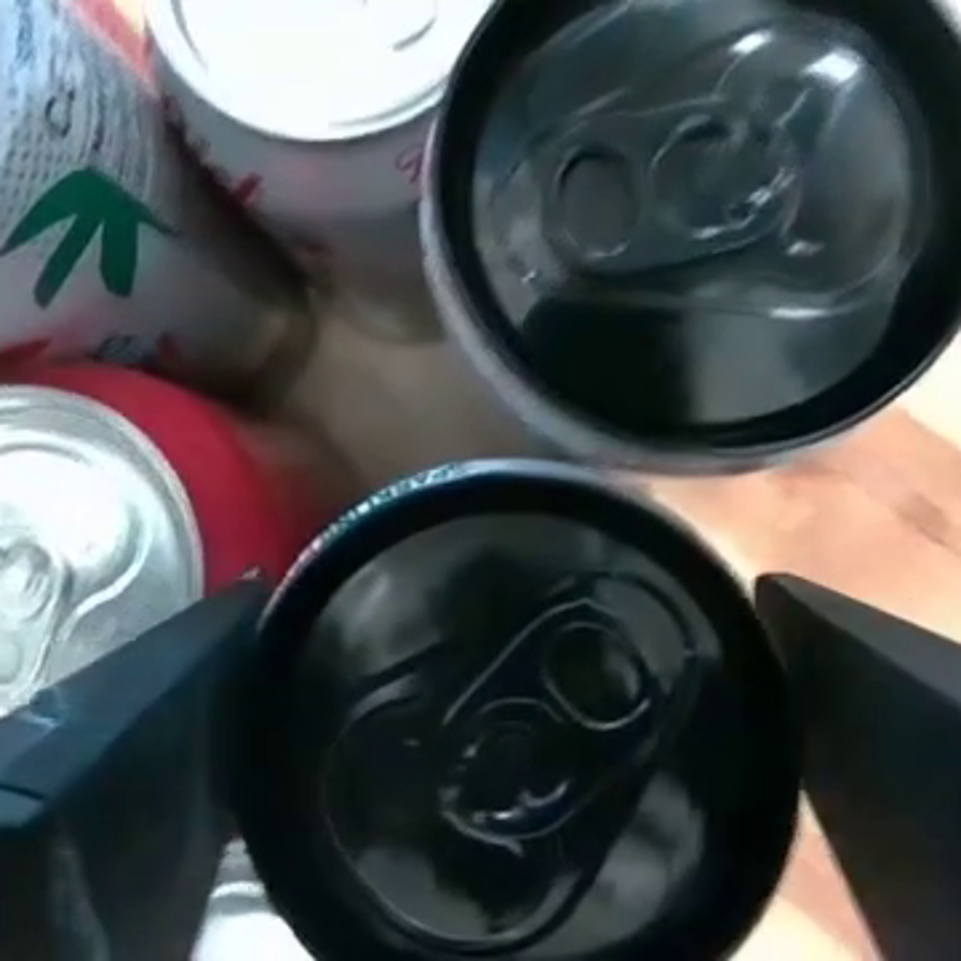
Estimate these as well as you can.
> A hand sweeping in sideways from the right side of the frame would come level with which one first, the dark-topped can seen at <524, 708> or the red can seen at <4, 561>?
the dark-topped can
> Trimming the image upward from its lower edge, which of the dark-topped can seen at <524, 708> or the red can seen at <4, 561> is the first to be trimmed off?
the dark-topped can
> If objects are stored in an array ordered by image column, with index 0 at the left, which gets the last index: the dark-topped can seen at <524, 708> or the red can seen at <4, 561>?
the dark-topped can
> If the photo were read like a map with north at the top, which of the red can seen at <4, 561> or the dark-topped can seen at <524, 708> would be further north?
the red can
